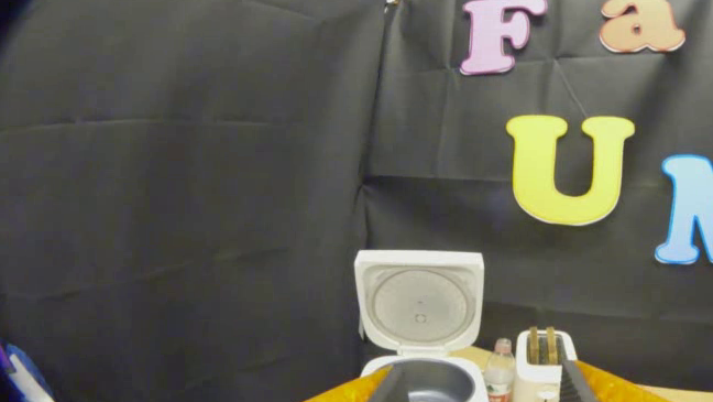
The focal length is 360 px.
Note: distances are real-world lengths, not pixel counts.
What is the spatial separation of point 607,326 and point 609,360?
14.0 cm

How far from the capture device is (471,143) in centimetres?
105.5

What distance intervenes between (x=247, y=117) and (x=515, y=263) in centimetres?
95.2

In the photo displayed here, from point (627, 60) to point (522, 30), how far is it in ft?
1.252

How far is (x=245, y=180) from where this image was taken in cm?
102.4

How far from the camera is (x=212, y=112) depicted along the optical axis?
3.075 feet

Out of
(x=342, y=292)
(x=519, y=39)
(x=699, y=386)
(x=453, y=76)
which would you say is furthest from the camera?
(x=342, y=292)

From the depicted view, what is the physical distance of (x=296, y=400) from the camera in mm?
1064

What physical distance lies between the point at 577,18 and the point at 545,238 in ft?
2.640

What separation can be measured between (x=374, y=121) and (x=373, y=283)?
0.855m

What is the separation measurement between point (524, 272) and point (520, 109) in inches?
22.28

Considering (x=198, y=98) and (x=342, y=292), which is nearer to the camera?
(x=198, y=98)

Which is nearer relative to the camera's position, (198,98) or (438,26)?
(198,98)

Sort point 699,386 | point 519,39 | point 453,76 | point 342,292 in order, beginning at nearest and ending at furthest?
point 699,386 → point 519,39 → point 453,76 → point 342,292

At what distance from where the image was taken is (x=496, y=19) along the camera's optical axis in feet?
3.325

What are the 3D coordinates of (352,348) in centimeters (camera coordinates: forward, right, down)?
(126.2, -5.4, 63.4)

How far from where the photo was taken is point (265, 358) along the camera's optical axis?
3.340ft

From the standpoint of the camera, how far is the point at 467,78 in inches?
42.86

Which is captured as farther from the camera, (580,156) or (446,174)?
(446,174)

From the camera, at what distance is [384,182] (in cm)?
129.3

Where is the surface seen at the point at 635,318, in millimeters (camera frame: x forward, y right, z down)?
(677, 725, 378)

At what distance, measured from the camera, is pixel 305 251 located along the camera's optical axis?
3.815 feet

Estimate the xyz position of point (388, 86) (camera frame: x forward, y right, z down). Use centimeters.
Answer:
(134.0, 10.3, -51.4)
